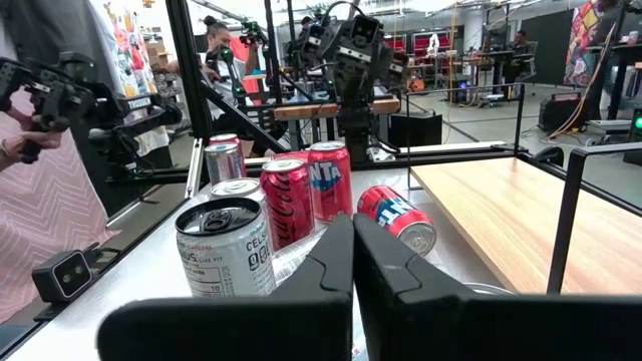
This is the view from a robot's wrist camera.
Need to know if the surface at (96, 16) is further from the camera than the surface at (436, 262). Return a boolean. True
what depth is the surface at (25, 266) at 2127mm
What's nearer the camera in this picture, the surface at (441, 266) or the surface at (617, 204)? The surface at (441, 266)
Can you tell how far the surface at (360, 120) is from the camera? 714mm
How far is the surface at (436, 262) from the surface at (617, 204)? 294mm
